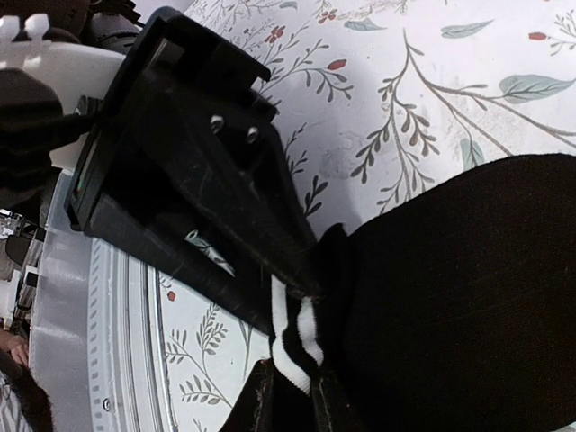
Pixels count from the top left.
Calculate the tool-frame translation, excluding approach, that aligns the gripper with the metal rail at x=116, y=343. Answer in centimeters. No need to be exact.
Left 13 centimetres / down 8 centimetres
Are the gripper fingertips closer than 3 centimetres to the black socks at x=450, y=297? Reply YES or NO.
NO
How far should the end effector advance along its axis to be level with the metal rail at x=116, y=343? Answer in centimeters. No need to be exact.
7 centimetres
